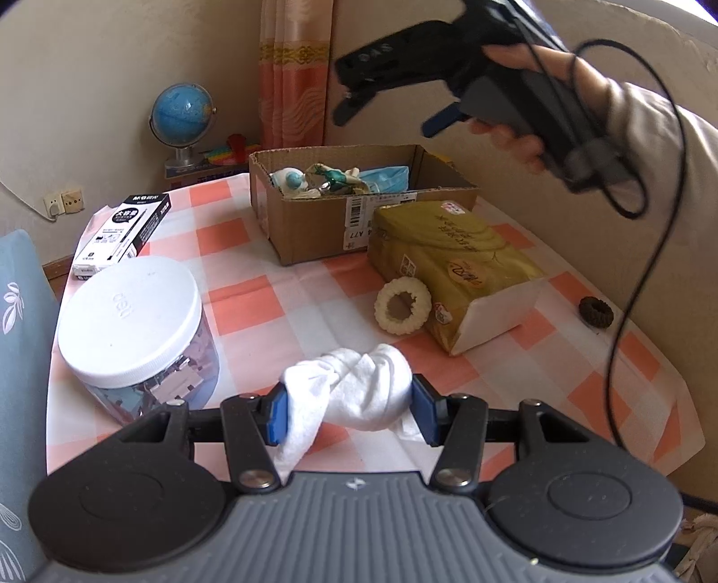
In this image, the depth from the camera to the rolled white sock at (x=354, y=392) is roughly 13.3 centimetres.
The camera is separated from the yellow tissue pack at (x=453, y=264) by 23.3 centimetres.
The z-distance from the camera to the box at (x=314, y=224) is 28.7 centimetres.
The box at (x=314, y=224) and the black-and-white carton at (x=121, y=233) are 22.4 centimetres apart.
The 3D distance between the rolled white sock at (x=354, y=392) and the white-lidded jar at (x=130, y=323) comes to 12.9 centimetres.
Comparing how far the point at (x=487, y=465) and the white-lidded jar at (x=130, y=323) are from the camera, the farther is the point at (x=487, y=465).
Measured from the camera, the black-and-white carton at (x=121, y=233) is 30.0 centimetres away.
